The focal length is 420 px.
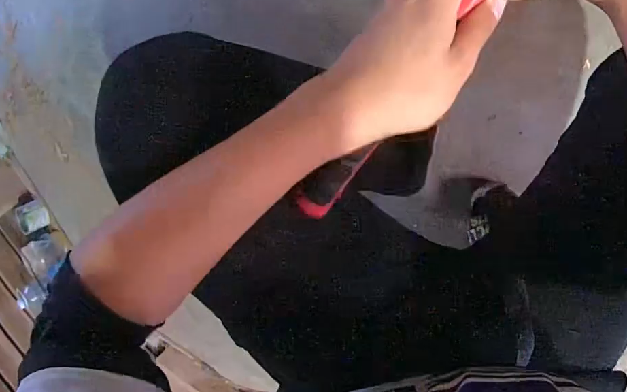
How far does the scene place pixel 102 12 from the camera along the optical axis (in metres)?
0.884

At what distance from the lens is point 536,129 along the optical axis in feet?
1.849

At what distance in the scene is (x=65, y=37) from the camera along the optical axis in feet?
3.229

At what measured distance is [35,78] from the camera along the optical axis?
1.123 m

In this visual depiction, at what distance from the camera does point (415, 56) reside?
20.6 cm

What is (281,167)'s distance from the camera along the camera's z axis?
24.2cm
